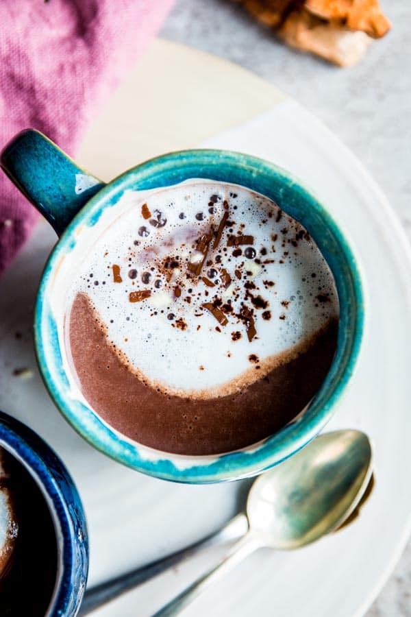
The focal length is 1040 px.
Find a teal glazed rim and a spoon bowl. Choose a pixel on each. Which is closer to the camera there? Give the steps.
Teal glazed rim: pixel (292, 207), depth ≈ 28.4 cm
Spoon bowl: pixel (311, 491), depth ≈ 31.4 cm
Comparison: 28.4 < 31.4
Closer: teal glazed rim
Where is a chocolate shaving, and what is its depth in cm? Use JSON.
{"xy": [203, 250], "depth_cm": 29.2}
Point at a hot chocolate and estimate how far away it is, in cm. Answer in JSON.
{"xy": [201, 317], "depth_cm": 29.1}
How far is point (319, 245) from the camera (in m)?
0.284
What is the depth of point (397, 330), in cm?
31.2
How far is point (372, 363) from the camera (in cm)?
31.2
